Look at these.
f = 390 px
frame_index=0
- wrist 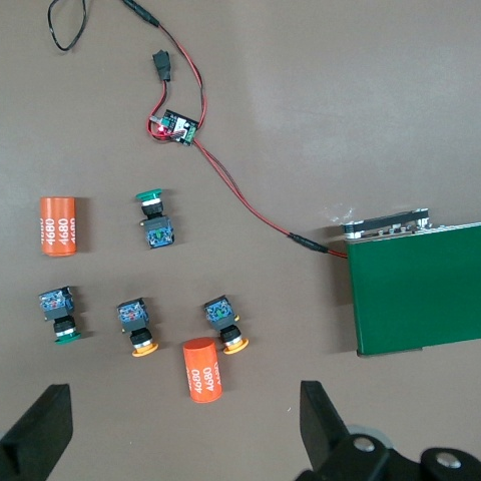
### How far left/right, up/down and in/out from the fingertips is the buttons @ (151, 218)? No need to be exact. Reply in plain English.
0.08 m to the left, 0.06 m up and 0.39 m forward in the gripper frame.

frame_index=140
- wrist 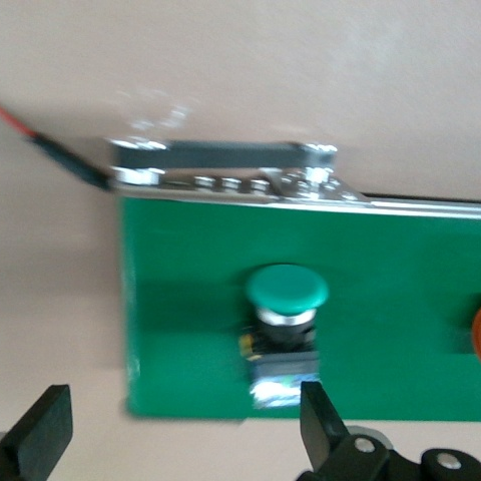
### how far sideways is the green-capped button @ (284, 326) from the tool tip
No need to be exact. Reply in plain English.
About 0.05 m to the right, I think.

